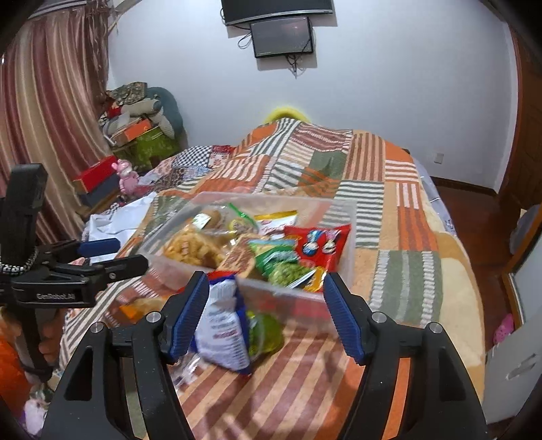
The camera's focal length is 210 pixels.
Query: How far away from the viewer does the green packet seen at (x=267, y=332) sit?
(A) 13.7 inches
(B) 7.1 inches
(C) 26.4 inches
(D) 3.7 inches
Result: B
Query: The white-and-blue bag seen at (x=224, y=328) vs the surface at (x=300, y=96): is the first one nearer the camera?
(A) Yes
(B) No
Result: A
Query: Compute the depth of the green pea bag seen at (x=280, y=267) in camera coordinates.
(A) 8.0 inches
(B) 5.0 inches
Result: A
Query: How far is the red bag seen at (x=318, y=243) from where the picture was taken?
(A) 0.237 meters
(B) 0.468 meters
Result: A
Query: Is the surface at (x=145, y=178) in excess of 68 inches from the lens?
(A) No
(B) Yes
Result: A
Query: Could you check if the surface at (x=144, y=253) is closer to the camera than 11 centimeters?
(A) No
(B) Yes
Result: A
